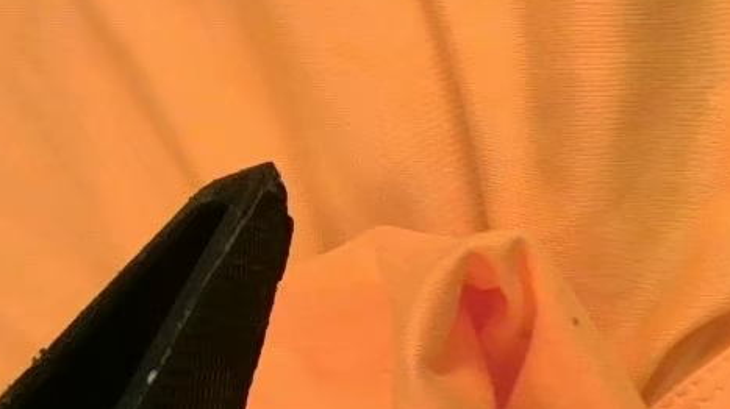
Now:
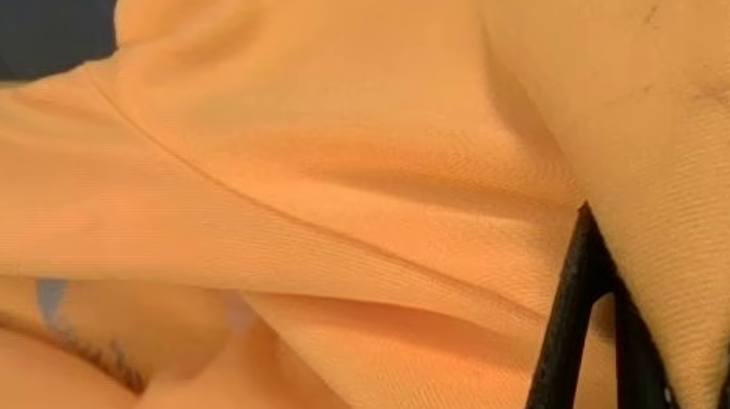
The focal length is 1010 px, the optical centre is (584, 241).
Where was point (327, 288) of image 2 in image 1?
hidden
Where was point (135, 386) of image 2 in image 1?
out of view
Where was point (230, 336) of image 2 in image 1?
out of view
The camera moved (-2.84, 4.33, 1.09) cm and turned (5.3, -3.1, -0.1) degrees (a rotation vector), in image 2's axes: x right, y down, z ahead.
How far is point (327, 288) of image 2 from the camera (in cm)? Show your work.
In image 1: hidden, so can't triangulate
Depth by eye ~ 17.6 cm
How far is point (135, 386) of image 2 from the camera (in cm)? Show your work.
In image 1: out of view, so can't triangulate
Depth by eye ~ 23.9 cm
